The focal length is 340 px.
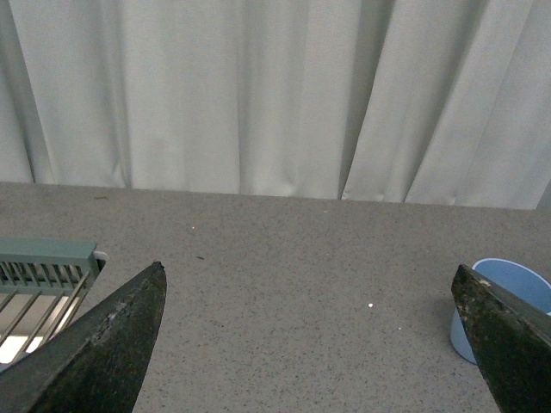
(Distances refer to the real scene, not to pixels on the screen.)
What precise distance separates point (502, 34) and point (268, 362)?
21.66 inches

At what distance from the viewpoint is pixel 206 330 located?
401 millimetres

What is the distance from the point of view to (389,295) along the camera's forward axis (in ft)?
1.534

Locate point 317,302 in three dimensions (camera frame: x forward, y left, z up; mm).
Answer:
(448, -55, -118)

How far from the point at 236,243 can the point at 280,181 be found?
0.171 metres

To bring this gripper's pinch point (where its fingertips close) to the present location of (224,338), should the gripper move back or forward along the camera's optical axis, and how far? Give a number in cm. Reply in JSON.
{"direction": "forward", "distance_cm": 29.3}

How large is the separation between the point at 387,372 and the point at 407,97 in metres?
0.414

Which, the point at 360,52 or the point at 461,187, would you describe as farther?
the point at 461,187

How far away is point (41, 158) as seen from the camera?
638 millimetres

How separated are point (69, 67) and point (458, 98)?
61.5 centimetres

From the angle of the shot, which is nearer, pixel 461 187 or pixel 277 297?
pixel 277 297

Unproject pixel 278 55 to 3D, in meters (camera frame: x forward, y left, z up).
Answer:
(0.529, -0.005, 0.242)

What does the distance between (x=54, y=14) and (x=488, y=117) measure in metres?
0.691

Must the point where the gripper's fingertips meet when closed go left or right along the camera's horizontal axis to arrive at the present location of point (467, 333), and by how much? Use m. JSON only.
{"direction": "right", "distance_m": 0.042}

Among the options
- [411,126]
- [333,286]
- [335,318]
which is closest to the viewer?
[335,318]

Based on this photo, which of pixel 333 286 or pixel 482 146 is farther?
pixel 482 146

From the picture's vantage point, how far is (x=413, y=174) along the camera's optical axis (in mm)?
644

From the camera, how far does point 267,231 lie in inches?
22.27

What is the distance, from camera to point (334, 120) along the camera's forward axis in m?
0.574

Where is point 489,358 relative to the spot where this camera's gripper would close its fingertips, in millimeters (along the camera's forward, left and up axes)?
(-18, -42, -18)

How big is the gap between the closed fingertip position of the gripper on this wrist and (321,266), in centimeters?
41.3

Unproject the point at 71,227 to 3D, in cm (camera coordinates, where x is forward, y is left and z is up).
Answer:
(55.3, 33.1, -2.6)

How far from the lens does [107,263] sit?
48.9cm

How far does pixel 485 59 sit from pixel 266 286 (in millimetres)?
465

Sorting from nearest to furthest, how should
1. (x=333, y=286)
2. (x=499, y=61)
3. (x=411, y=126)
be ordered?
(x=333, y=286) < (x=499, y=61) < (x=411, y=126)

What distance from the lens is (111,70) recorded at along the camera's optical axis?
0.552 meters

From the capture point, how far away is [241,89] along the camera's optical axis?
1.843 feet
